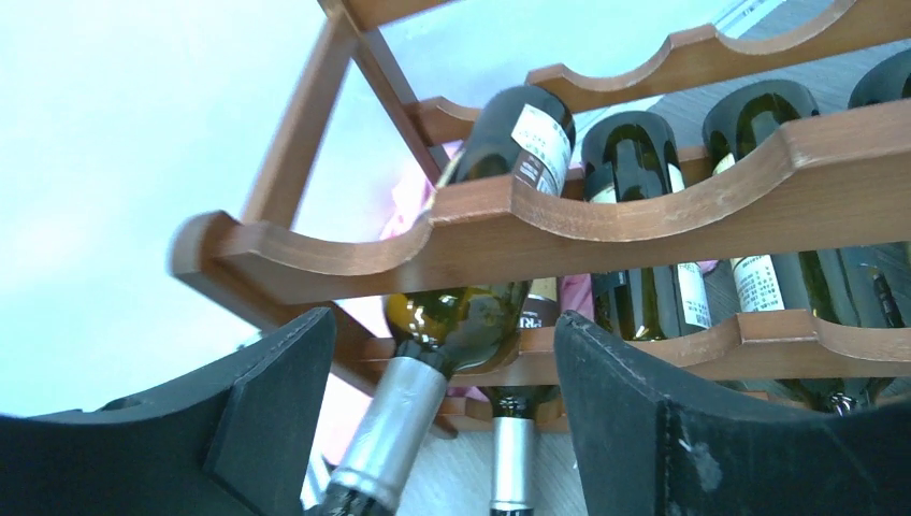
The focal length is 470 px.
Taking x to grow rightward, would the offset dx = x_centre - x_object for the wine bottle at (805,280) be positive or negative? negative
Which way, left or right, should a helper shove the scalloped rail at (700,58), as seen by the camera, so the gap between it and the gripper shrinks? left
